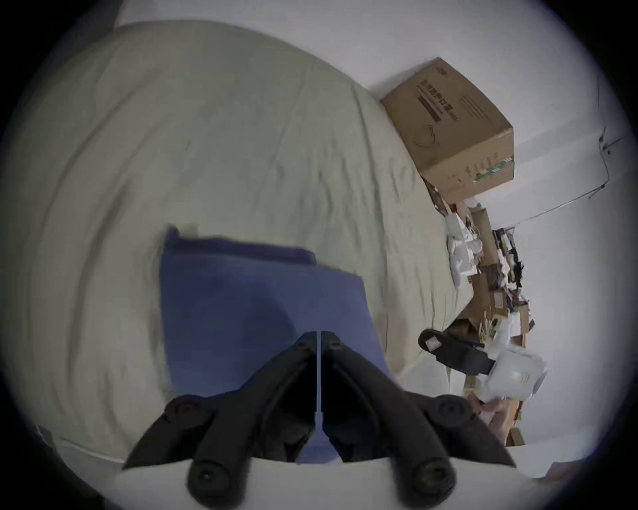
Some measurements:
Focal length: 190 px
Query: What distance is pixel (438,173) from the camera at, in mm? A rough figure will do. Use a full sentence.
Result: From where the picture was taken, pixel (438,173) is about 693 millimeters away.
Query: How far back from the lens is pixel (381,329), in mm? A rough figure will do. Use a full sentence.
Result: As far as I can tell, pixel (381,329) is 252 millimeters from the camera.
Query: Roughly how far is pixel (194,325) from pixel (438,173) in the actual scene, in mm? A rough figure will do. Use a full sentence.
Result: Pixel (438,173) lies at a distance from pixel (194,325) of about 956 millimeters.
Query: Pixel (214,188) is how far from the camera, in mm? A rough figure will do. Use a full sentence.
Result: Looking through the camera, pixel (214,188) is about 161 millimeters away.
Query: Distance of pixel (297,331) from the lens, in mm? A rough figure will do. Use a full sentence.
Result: Relative to the camera, pixel (297,331) sits at a depth of 168 millimeters.
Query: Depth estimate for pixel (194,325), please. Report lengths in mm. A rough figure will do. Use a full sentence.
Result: In camera coordinates, pixel (194,325) has a depth of 119 millimeters.
